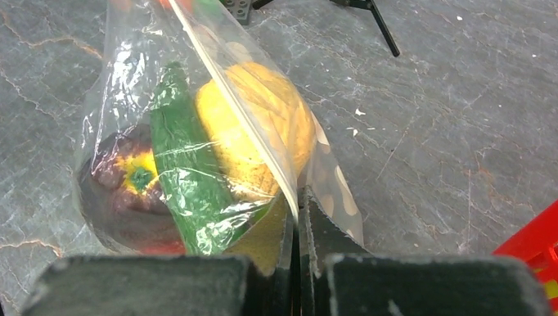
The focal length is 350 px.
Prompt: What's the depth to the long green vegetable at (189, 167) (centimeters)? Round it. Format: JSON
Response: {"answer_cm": 16}

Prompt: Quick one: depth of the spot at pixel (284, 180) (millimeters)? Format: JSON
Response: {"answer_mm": 116}

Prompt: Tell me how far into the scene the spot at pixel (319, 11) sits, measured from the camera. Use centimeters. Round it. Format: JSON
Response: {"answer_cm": 44}

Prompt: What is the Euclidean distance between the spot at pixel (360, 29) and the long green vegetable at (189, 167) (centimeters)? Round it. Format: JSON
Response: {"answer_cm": 33}

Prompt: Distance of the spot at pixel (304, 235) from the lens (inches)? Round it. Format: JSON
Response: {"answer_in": 4}

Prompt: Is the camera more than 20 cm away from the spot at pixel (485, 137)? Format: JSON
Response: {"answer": true}

